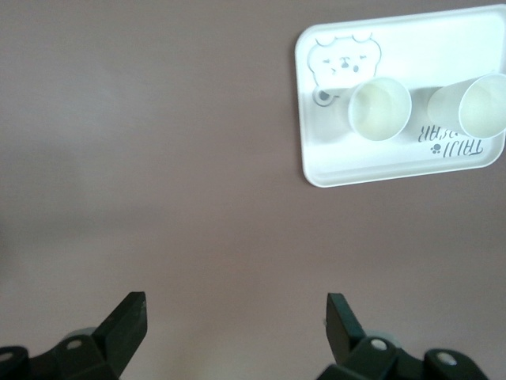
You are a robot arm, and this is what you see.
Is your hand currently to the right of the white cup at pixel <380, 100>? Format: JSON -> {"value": false}
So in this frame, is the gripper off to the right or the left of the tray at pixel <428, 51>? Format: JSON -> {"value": "left"}
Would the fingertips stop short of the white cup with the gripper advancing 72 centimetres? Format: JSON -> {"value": false}
